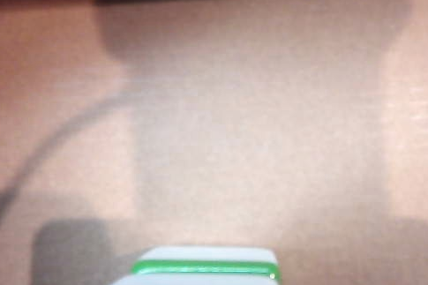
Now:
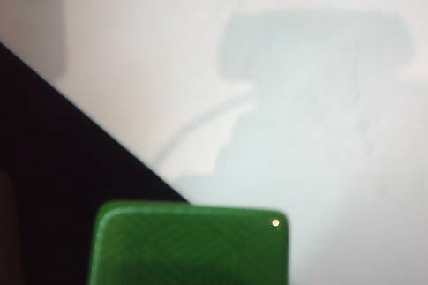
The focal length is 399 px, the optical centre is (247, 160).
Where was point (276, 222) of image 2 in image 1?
moved
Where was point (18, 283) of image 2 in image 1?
out of view
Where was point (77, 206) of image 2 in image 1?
out of view
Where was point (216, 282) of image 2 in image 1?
moved
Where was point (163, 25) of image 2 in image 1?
out of view
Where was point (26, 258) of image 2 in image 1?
out of view
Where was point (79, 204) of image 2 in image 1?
out of view
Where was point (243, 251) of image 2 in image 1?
moved
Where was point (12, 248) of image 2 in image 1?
out of view
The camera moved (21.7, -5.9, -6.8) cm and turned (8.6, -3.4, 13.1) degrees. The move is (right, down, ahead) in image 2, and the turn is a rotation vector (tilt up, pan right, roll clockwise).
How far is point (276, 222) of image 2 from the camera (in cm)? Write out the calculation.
Same point in image 1: it moved, so can't triangulate
Depth by eye ≈ 6.0 cm
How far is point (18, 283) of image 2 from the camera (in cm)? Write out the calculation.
Same point in image 1: out of view, so can't triangulate
Depth by eye ≈ 16.7 cm
